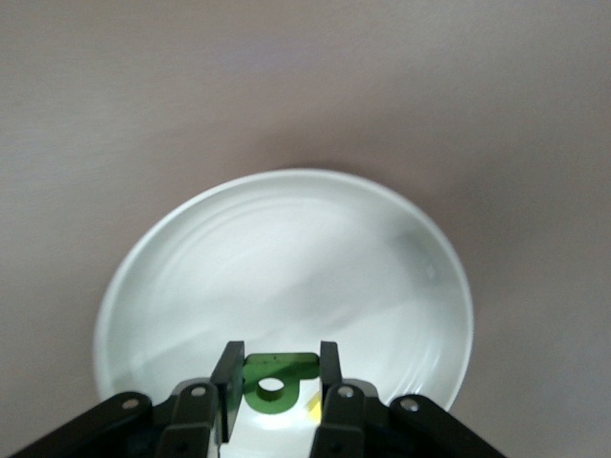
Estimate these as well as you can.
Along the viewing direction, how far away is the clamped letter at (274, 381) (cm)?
Approximately 16.2 cm.

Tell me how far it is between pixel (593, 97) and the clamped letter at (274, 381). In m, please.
They're about 0.233 m apart.

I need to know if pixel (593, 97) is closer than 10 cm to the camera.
no

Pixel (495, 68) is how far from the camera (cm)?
19.9 cm, roughly.

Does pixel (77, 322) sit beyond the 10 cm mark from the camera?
yes

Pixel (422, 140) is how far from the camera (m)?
It's 0.203 m away.

